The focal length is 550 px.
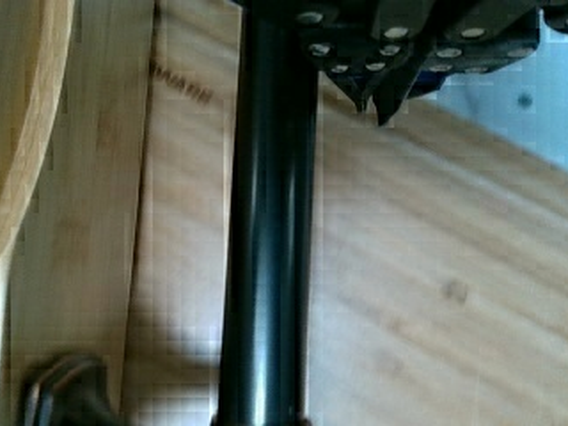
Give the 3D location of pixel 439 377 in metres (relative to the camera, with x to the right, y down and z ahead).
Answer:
(0.057, 0.060, 0.204)

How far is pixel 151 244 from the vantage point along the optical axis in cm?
20.5

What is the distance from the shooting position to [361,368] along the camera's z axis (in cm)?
20.3

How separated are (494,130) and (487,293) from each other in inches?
2.52

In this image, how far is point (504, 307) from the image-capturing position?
0.681 ft

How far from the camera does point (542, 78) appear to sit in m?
0.224

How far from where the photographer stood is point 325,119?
8.43 inches

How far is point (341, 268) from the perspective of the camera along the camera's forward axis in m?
0.207

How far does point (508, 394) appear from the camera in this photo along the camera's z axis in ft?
0.670

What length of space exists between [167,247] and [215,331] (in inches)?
1.41

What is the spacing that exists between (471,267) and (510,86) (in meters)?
0.076

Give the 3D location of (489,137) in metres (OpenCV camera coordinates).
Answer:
(0.080, -0.029, 0.216)

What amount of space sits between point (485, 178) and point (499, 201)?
0.010m

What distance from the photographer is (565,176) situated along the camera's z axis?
21.5cm

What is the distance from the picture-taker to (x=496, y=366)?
20.5 centimetres

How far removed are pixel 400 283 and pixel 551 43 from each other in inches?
4.63

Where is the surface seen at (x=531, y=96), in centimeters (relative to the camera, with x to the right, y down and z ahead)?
(9.9, -4.7, 22.2)

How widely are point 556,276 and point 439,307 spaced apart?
0.151ft
